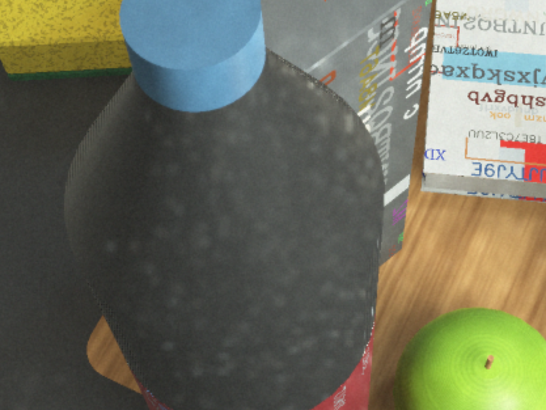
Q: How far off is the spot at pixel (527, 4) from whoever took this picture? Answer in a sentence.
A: Its depth is about 23.1 inches.
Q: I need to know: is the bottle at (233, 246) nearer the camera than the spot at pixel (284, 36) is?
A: yes
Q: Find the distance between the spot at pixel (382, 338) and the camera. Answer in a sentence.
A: That's 20.6 inches.
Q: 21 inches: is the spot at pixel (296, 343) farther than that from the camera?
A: no
